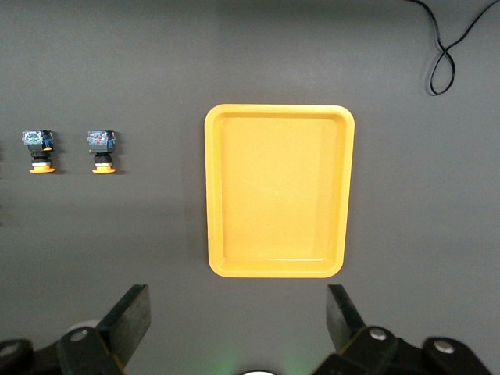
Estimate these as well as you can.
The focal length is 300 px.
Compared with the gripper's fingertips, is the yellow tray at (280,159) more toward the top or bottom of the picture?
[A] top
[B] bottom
[A]
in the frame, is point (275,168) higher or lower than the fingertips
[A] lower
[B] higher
[B]
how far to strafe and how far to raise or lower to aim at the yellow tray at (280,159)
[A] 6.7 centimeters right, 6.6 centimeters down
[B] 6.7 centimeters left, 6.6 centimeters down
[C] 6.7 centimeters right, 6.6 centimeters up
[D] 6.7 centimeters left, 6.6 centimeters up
[C]
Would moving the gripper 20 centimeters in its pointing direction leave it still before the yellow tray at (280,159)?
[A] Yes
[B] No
[A]
